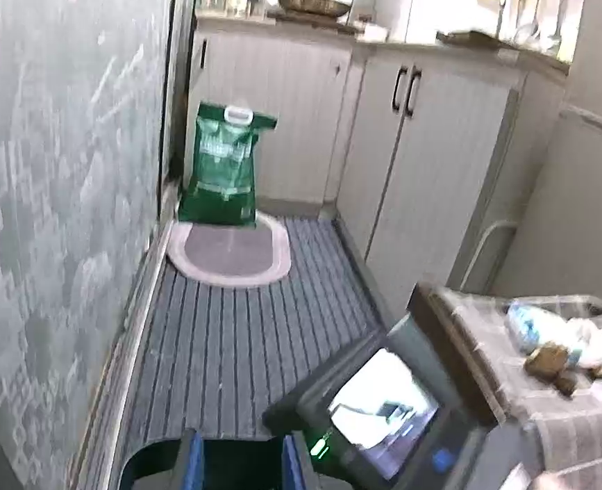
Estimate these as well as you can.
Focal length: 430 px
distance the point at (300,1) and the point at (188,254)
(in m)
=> 1.10m.
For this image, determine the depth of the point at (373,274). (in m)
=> 1.21m.
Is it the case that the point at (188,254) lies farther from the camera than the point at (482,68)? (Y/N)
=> Y.
